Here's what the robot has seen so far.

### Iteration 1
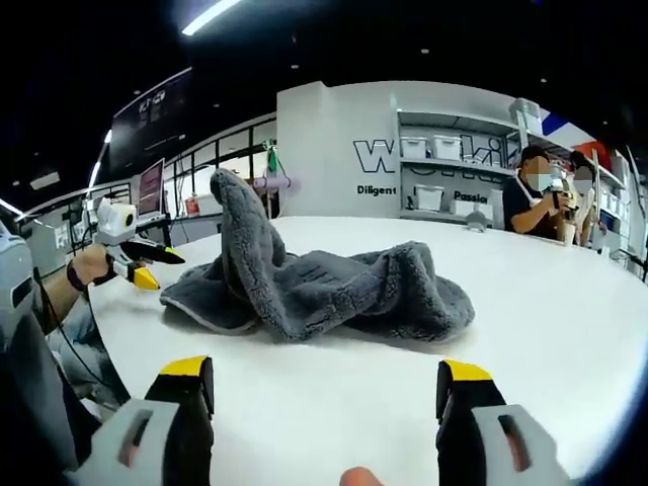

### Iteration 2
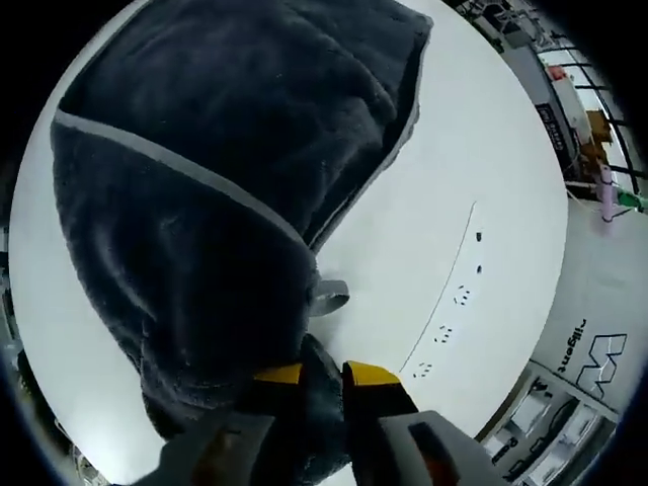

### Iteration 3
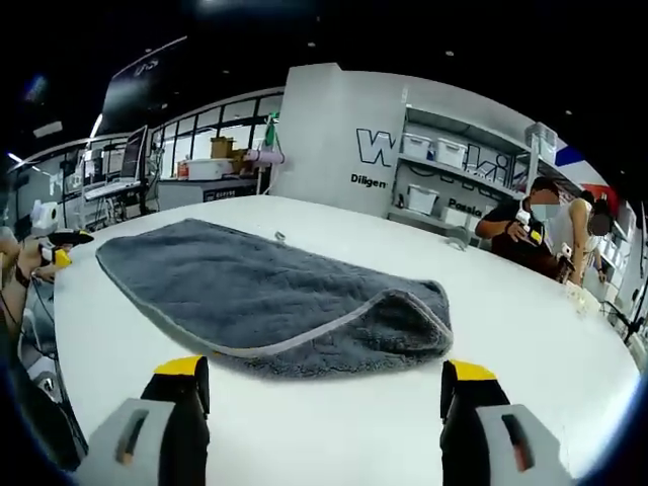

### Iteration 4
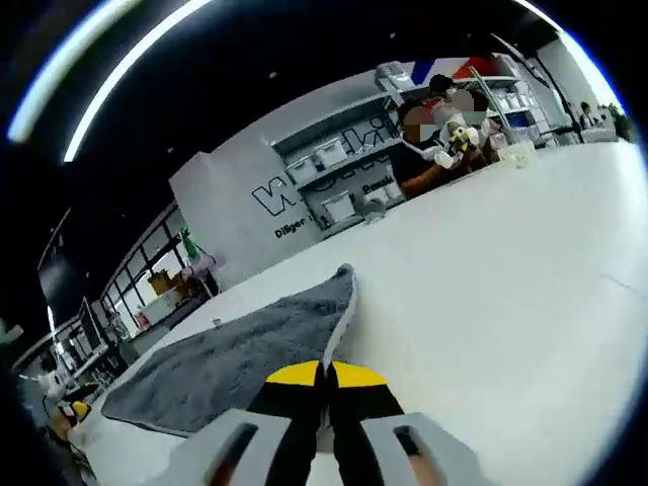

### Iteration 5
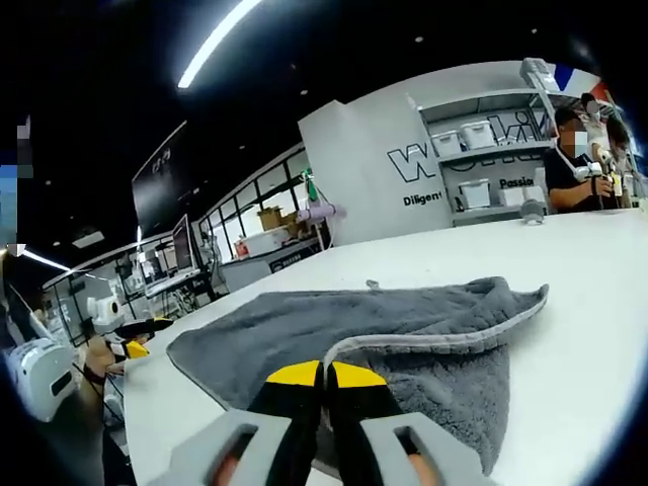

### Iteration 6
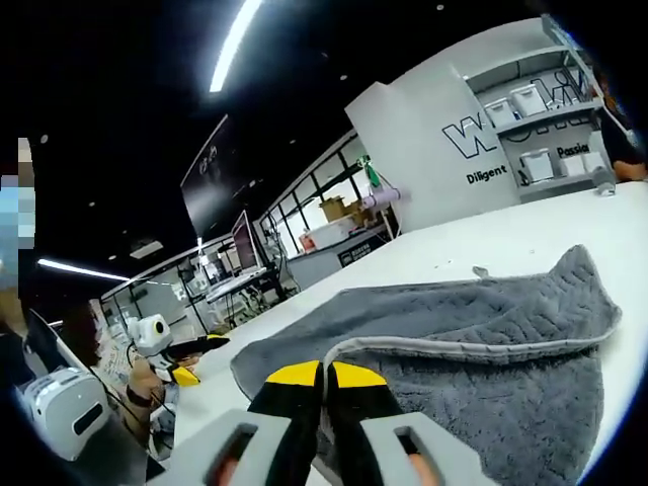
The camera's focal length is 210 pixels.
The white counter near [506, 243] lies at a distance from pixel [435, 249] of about 23.0 cm.
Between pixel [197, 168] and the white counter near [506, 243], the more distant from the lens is pixel [197, 168].
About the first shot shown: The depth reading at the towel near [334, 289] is 21.7 cm.
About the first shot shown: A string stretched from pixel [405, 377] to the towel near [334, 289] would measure 11.2 cm.
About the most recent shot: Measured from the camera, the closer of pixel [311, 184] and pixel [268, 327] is pixel [268, 327].
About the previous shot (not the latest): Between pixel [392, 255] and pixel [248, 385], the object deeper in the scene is pixel [392, 255].
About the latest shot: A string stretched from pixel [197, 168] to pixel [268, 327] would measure 82.3 cm.
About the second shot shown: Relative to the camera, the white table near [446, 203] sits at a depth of 15.5 cm.
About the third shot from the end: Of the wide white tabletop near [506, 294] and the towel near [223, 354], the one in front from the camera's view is the wide white tabletop.
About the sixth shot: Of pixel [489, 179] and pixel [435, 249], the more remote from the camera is pixel [489, 179].
